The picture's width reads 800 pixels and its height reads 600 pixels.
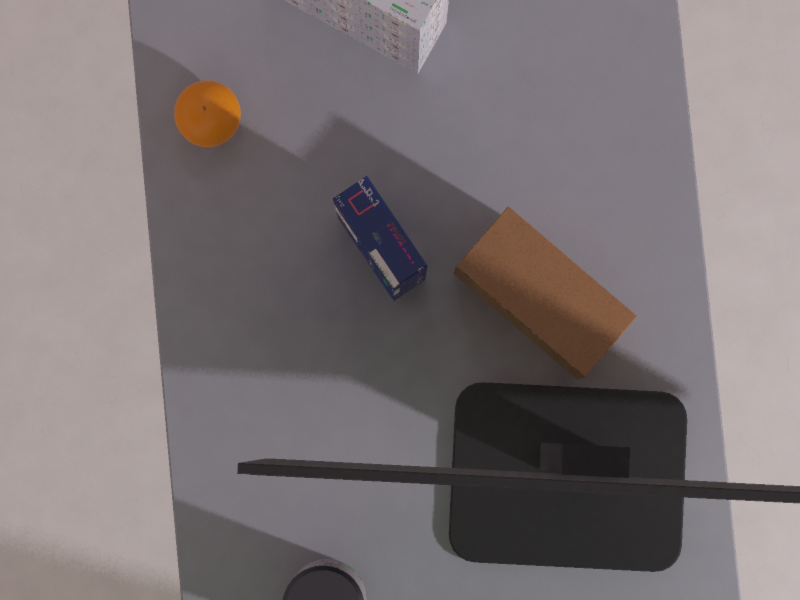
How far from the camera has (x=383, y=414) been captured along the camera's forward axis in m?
2.007

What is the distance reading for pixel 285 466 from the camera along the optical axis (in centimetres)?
154.9

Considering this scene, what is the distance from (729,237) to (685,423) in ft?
3.251

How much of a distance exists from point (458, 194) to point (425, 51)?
0.143 m

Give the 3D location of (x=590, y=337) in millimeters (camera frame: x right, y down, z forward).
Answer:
(173, 34, 1924)

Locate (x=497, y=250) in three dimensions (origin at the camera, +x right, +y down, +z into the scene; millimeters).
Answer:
(89, -45, 1929)

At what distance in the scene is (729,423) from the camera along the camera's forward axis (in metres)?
2.931

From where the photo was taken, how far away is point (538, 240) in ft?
6.331

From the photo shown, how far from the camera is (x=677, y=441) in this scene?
1.996m

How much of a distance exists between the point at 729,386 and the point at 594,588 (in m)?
0.989

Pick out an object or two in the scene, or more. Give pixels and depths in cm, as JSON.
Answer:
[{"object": "box", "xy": [544, 294], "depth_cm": 192.6}]

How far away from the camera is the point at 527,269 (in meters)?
1.928

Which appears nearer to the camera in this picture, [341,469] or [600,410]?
[341,469]

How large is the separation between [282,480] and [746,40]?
125.3cm

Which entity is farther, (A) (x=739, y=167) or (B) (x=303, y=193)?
(A) (x=739, y=167)

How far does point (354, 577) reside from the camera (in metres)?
1.916

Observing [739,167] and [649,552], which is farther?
[739,167]

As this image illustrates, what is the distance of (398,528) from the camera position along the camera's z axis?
6.563ft
